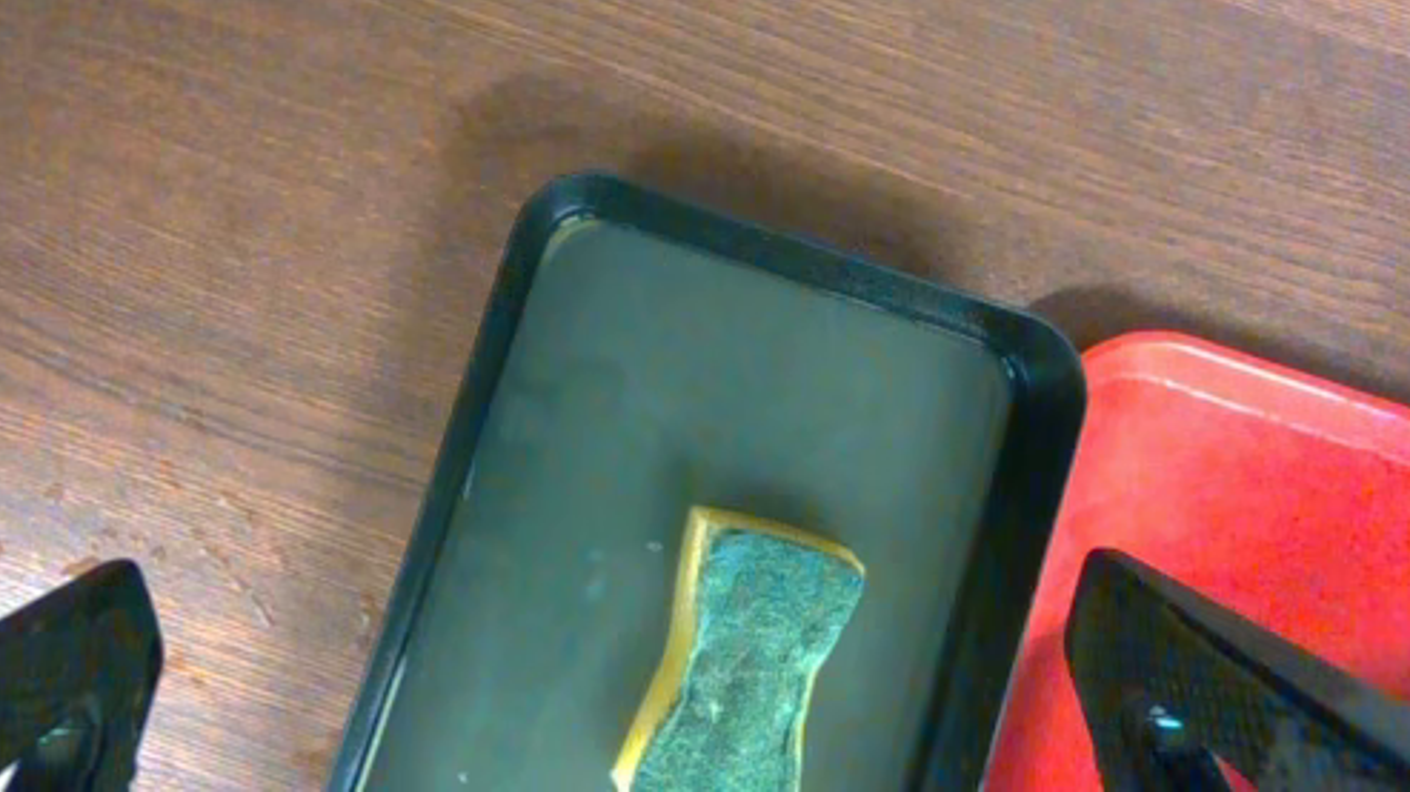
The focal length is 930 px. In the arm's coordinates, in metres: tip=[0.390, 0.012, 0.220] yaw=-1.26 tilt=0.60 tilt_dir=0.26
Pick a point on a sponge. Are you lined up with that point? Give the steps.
Sponge: pixel (767, 578)
Spot straight below the gripper: (592, 471)
Offset right in the picture ≈ 0.055 m
Offset up in the picture ≈ -0.031 m
Picture right, in the arm's axes = (cos(yaw), sin(yaw)) = (cos(-1.26), sin(-1.26)) = (0.306, -0.952)
Picture up, in the arm's axes = (-sin(yaw), cos(yaw)) = (0.952, 0.306)
Move = offset right · picture right + offset up · picture up = 0.055 · (0.306, -0.952) + (-0.031) · (0.952, 0.306) = (-0.013, -0.062) m
Target = tip + move = (0.390, 0.012) + (-0.013, -0.062) = (0.377, -0.050) m
Length of the move = √((-0.013)² + (-0.062)²) = 0.063 m
Lined up (within 0.02 m)? 0.063 ≥ 0.02, so no
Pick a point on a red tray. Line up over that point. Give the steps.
Red tray: pixel (1314, 501)
Spot straight below the gripper: (592, 471)
Offset right in the picture ≈ 0.259 m
Offset up in the picture ≈ -0.009 m
Picture right, in the arm's axes = (cos(yaw), sin(yaw)) = (cos(-1.26), sin(-1.26)) = (0.306, -0.952)
Picture up, in the arm's axes = (-sin(yaw), cos(yaw)) = (0.952, 0.306)
Move = offset right · picture right + offset up · picture up = 0.259 · (0.306, -0.952) + (-0.009) · (0.952, 0.306) = (0.071, -0.249) m
Target = tip + move = (0.390, 0.012) + (0.071, -0.249) = (0.461, -0.237) m
Length of the move = √(0.071² + (-0.249)²) = 0.259 m
Already lined up (within 0.02 m)? 0.259 ≥ 0.02, so no
